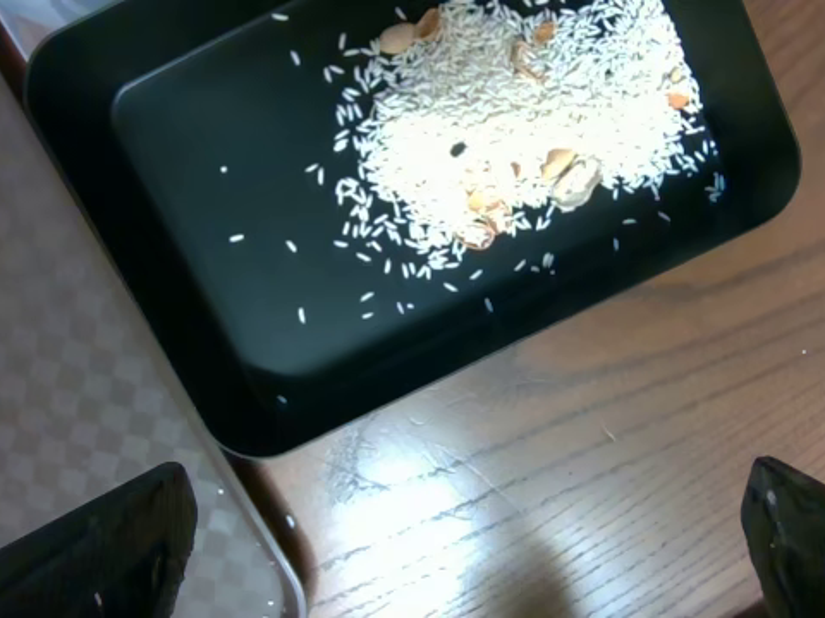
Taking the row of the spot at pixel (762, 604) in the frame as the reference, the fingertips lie above it.
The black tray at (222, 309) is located 206 mm from the end effector's fingertips.
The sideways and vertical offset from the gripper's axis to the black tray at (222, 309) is 113 mm left and 40 mm down.
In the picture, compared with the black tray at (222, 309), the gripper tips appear lower.
